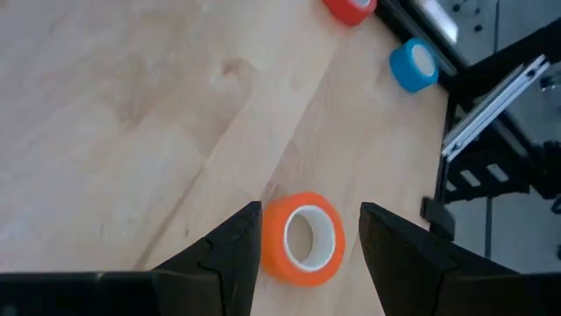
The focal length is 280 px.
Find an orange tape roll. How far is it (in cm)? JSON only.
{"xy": [310, 272], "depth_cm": 18.3}
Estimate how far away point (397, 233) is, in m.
0.076
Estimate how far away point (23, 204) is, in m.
0.138
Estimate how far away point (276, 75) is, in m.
0.246
